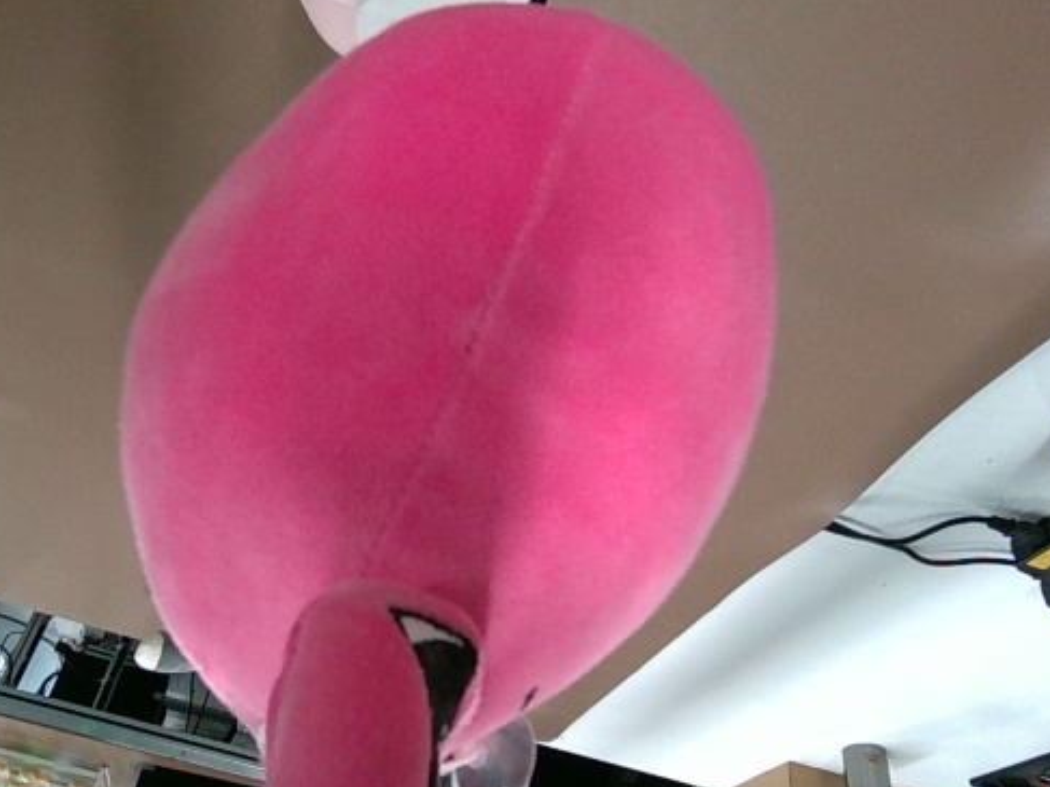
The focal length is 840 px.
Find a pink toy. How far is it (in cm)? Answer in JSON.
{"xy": [451, 354], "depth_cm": 14.6}
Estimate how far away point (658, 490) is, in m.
0.153
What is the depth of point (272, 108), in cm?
54.2
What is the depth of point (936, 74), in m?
0.462
